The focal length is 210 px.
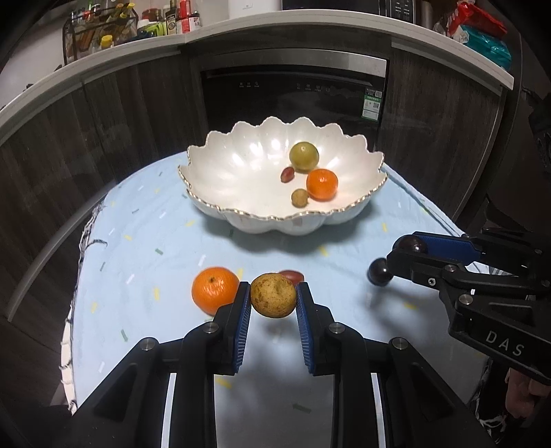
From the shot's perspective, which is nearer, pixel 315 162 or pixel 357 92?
pixel 315 162

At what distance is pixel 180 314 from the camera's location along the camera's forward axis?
184mm

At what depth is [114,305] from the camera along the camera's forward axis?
184 millimetres

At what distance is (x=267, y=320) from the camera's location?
18.2 centimetres

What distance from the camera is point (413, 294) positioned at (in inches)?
7.25

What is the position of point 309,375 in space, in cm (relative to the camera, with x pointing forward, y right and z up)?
(14.4, 3.0, -11.7)

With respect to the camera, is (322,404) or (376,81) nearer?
(322,404)

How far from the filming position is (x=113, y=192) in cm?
33.7

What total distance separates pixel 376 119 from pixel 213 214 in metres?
0.48

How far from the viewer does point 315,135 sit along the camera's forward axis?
354 mm

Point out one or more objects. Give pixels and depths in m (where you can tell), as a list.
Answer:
- white scalloped bowl (241, 179): 0.331 m
- red grape (286, 174): 0.311 m
- green fruit (303, 156): 0.309 m
- dark plum (378, 272): 0.191 m
- small brown fruit (299, 197): 0.266 m
- counter (104, 54)

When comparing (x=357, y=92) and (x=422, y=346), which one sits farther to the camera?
(x=357, y=92)

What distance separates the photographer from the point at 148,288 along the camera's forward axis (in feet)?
0.66

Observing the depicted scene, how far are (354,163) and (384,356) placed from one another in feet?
1.00

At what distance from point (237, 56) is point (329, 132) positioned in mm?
427

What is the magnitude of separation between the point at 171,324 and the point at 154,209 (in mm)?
197

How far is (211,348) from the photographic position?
70mm

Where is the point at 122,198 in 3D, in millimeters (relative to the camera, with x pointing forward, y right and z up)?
(322, -285, 67)
